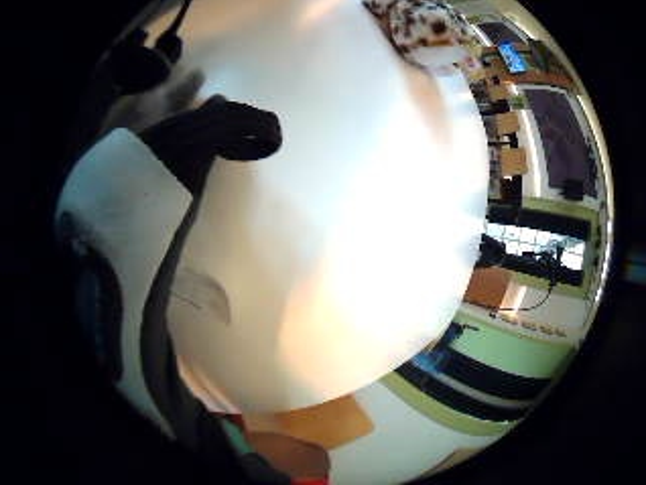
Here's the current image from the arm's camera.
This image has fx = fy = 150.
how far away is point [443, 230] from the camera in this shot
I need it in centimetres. 16.0 centimetres
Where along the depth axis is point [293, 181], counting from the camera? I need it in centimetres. 7.0 centimetres
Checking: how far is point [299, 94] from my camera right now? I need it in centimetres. 5.8 centimetres
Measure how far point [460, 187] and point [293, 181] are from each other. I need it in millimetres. 251 millimetres
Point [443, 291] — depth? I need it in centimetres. 20.8 centimetres
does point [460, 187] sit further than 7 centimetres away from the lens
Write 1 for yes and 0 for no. 1
